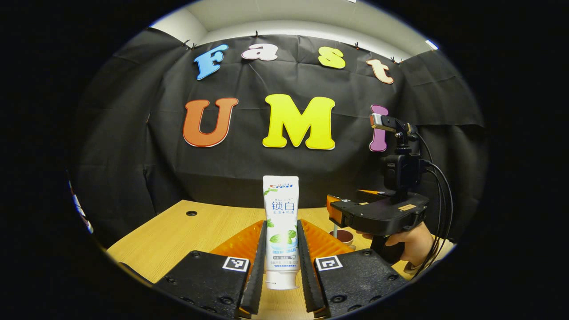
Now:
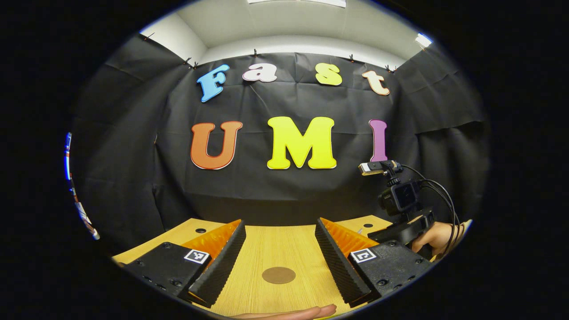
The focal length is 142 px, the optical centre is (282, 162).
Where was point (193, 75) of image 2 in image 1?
[190, 56]
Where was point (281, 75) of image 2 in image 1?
[282, 55]
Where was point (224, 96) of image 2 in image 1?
[220, 73]
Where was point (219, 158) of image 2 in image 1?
[213, 135]
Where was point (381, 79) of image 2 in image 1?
[386, 68]
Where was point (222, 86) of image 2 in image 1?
[220, 64]
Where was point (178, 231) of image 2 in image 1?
[169, 214]
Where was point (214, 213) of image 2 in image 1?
[206, 194]
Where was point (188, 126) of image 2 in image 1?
[181, 103]
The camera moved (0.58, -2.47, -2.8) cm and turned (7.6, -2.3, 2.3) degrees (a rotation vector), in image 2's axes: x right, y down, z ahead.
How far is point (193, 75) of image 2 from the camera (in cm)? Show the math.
Same point in image 1: (190, 56)
Lens distortion: too large to triangulate
Depth by eye: about 66.9 cm
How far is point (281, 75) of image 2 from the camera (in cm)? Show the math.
Same point in image 1: (282, 55)
Lens distortion: too large to triangulate
Depth by eye: about 72.0 cm
